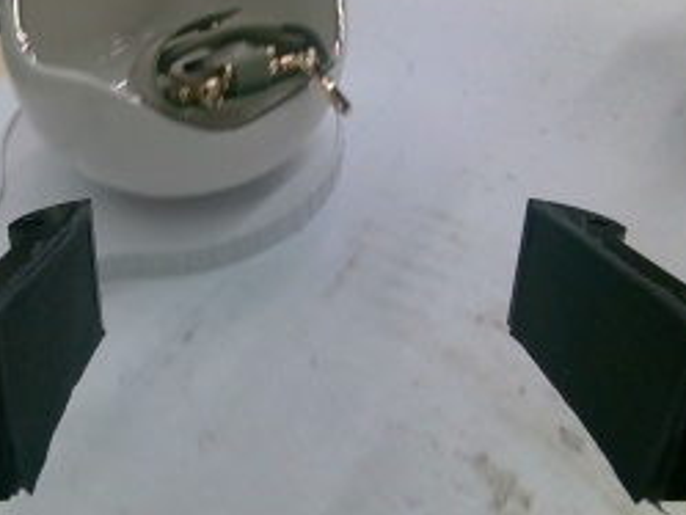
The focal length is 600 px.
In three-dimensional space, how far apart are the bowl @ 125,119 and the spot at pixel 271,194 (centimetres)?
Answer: About 8cm.
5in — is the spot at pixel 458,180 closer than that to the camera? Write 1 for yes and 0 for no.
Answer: 0
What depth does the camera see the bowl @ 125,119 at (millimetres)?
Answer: About 189mm.
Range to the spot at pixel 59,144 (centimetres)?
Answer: About 21cm.
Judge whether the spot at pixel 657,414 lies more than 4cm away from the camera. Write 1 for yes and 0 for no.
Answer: 1
